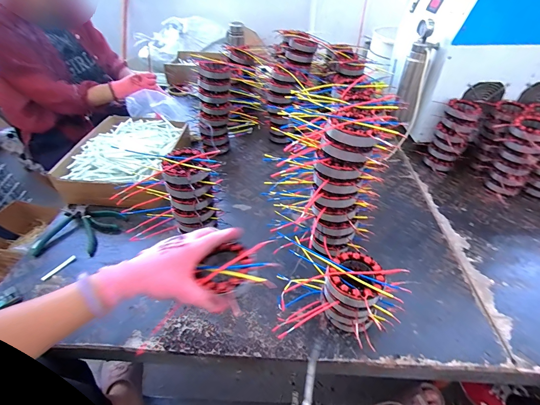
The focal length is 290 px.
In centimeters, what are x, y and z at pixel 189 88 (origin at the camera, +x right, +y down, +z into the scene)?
(-35.2, -50.0, 128.7)

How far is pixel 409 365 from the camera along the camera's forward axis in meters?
0.469

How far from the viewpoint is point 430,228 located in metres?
0.693

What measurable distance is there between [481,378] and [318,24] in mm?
1564

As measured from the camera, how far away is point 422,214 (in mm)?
732

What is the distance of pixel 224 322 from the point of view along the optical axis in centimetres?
51.4

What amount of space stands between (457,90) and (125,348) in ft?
3.217

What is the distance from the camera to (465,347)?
0.490 metres

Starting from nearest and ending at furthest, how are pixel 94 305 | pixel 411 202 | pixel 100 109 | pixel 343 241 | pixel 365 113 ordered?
pixel 94 305 → pixel 365 113 → pixel 343 241 → pixel 411 202 → pixel 100 109

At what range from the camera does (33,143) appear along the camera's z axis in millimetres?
1142

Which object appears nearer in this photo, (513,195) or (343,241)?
(343,241)

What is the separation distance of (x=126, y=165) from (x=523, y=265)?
0.913m

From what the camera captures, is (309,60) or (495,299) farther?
(309,60)

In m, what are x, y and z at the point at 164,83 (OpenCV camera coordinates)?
(-0.493, -0.558, 1.381)

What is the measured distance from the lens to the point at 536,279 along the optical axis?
1.936 ft

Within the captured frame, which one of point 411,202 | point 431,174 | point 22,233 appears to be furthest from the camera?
point 22,233

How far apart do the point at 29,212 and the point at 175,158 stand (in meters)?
1.023

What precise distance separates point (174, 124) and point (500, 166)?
3.062 ft

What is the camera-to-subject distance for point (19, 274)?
0.588 metres

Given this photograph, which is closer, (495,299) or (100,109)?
(495,299)

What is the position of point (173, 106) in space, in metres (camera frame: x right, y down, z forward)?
(-0.294, -0.292, 0.892)

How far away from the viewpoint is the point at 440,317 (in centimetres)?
52.9

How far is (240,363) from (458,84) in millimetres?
1083
